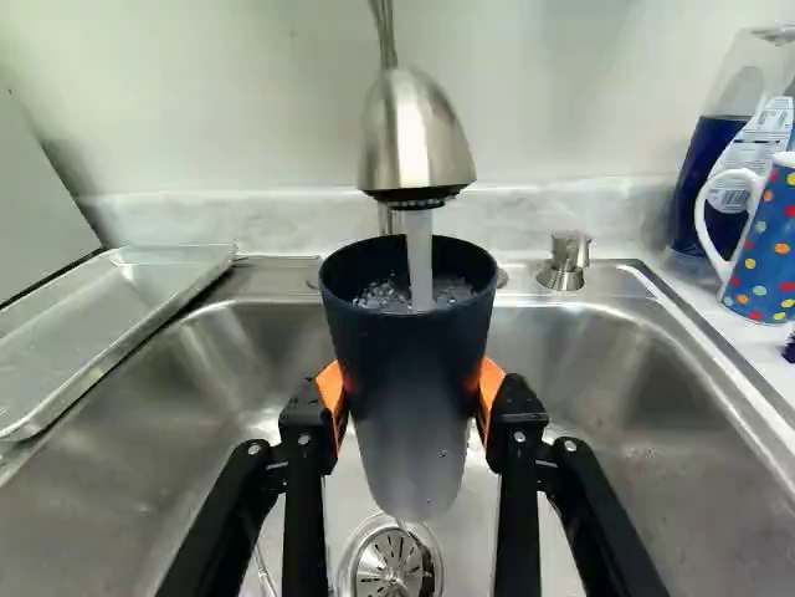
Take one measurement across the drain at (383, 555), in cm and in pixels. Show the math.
Real span ≈ 11.0 cm
Endpoints: (343, 555), (440, 555)
Span in pixels = 440 − 343 = 97 px
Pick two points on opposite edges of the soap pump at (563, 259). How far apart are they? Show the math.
Real span ≈ 6.6 cm
Endpoints: (557, 290), (570, 231)
Span in pixels = √((570 − 557)² + (290 − 231)²) = 60 px
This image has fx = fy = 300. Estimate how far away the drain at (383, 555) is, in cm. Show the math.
Depth = focal length × real span / span in pixels = 300 × 11.0 / 97 = 34.0 cm
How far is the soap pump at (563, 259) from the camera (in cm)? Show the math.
Depth = focal length × real span / span in pixels = 300 × 6.6 / 60 = 33.0 cm
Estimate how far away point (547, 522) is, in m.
0.341
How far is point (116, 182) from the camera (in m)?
0.463
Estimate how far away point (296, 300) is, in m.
0.370
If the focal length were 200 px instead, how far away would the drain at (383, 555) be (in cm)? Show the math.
Depth = focal length × real span / span in pixels = 200 × 11.0 / 97 = 22.7 cm
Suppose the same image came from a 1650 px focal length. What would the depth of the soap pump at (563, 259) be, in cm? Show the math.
Depth = focal length × real span / span in pixels = 1650 × 6.6 / 60 = 181.5 cm
